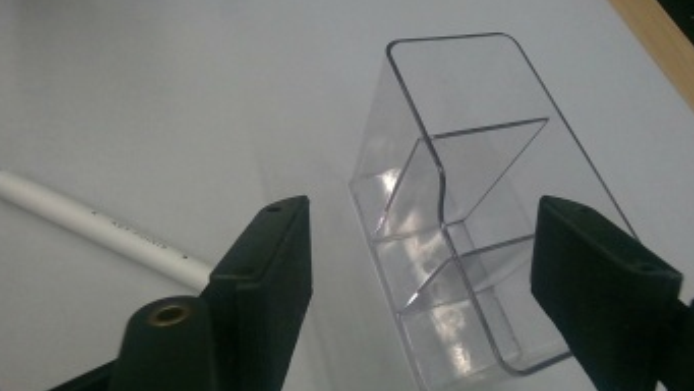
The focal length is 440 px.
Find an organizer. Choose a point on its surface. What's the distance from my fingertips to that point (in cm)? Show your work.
Where the fingertips would meet: pixel (410, 225), depth ≈ 11.2 cm
Organizer: pixel (471, 145), depth ≈ 19.6 cm
Ahead = object depth − fingertip depth = 19.6 − 11.2 = 8.4 cm
Right of the fingertips ≈ 3.3 cm
Down from the fingertips ≈ -3.0 cm
Distance = √(ahead² + right² + down²) = √(8.4² + 3.3² + (-3.0)²) = 9.5 cm
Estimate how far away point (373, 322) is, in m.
0.22
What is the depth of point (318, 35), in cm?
31.1
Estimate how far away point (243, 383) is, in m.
0.07
